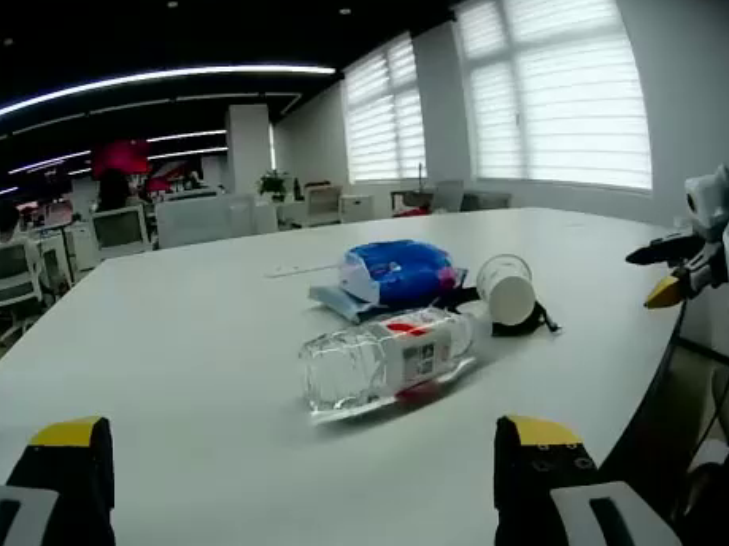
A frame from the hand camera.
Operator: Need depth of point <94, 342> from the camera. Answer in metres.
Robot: About 0.4 metres
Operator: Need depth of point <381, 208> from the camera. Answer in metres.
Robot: About 3.9 metres
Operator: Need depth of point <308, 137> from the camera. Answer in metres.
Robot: About 5.6 metres
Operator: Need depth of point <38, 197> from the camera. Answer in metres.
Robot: About 2.9 metres
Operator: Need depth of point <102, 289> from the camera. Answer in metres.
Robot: About 0.6 metres
